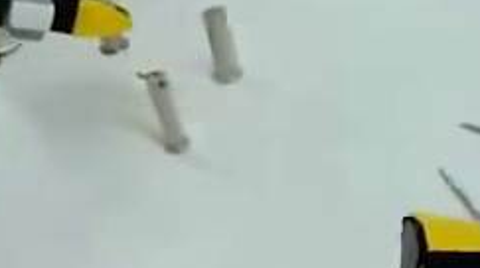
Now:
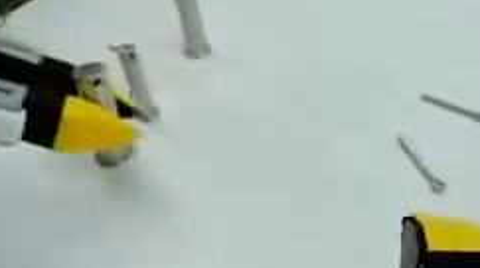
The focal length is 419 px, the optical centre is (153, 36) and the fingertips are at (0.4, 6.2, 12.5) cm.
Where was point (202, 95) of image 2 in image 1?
[233, 119]
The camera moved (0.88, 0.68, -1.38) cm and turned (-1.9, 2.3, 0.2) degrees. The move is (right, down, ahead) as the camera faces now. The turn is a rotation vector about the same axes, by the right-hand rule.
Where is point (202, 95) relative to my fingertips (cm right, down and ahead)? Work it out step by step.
Same point in image 1: (233, 119)
Lens distortion: small
Corrected for the turn = (233, 119) rotated by (1.9, -2.3, -0.2) degrees = (216, 104)
Shift in x = 216 - 202 = 14 px
Pixels from centre = 216 - 153 = 63 px
Depth = (focal length * move right - pixels from centre * move ahead) / shift = (419 * 0.88 - 63 * (-1.38)) / 14 = (368.72 - (-86.94)) / 14 = 455.66 / 14 = 32.5 cm
Right of the camera = (x - centre x) * depth / focal length = (202 - 153) * 32.5 / 419 = 3.8 cm
Down from the camera = (y - centre y) * depth / focal length = (95 - 36) * 32.5 / 419 = 4.6 cm
Offset = (right, down, depth) - fingertips = (3.8, 4.6, 32.5) - (0.4, 6.2, 12.5) = (3.4, -1.6, 20.0) cm
If I closed now, would that point be between the fingertips? no
